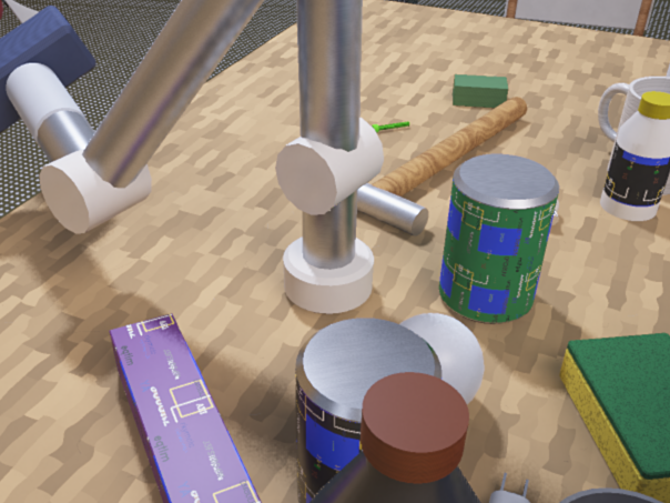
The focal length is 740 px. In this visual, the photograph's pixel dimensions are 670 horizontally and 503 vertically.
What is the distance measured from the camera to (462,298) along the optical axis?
55.6cm

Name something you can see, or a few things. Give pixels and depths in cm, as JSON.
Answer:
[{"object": "bottle", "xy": [642, 159], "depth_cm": 65.2}, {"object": "can", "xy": [496, 237], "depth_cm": 51.4}, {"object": "sponge", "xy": [658, 420], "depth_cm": 44.5}]

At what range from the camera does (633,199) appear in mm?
674

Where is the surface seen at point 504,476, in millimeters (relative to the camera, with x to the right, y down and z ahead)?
(99, 132, 434)

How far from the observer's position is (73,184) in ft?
1.64

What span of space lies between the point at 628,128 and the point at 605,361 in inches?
10.29

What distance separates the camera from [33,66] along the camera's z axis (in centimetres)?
60.4

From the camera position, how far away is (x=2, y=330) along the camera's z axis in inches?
21.50

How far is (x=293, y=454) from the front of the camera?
0.46m

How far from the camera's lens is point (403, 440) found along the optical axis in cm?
19.8

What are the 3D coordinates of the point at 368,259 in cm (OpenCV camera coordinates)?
(2.6, 0.6, 57.1)

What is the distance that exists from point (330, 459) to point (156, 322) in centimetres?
18.6

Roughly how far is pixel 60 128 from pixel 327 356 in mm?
306

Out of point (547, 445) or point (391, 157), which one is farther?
point (391, 157)

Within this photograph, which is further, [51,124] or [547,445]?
[51,124]

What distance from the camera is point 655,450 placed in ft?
1.40

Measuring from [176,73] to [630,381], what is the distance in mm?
348
